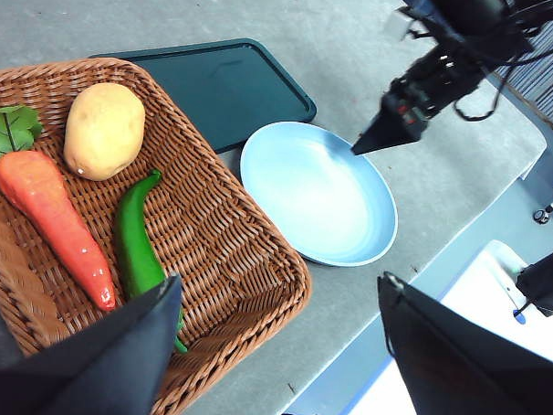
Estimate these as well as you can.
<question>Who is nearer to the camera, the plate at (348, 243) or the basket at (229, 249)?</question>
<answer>the basket</answer>
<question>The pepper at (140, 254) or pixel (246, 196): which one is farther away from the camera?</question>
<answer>pixel (246, 196)</answer>
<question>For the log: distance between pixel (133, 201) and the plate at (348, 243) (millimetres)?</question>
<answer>approximately 237 mm</answer>
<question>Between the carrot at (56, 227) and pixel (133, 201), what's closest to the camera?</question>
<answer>the carrot at (56, 227)</answer>
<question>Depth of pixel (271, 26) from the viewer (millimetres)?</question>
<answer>approximately 681 mm</answer>
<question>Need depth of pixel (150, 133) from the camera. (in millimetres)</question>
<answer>approximately 402 mm</answer>
